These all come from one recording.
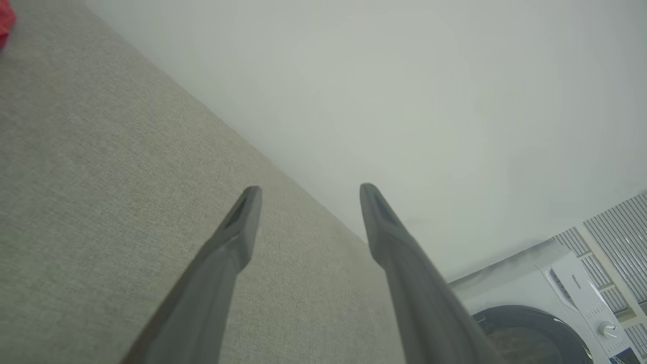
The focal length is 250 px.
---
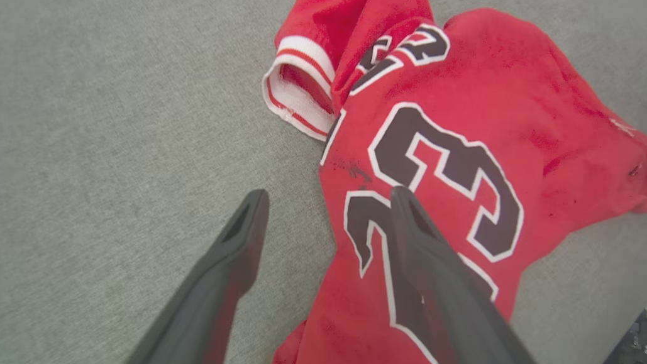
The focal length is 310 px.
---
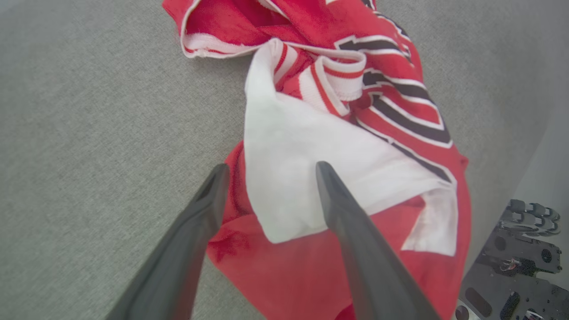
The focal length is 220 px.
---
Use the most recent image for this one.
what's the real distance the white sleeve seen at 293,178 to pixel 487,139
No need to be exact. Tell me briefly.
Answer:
The distance is about 8 inches.
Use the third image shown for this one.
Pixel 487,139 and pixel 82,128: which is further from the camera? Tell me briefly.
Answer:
Pixel 487,139 is the more distant one.
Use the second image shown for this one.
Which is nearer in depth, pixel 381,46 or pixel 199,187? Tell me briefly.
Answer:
Pixel 381,46 is nearer the lens.
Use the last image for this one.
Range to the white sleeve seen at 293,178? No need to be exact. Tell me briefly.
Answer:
4 inches, roughly.
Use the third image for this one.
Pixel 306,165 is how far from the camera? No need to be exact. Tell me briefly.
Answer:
Around 4 inches.
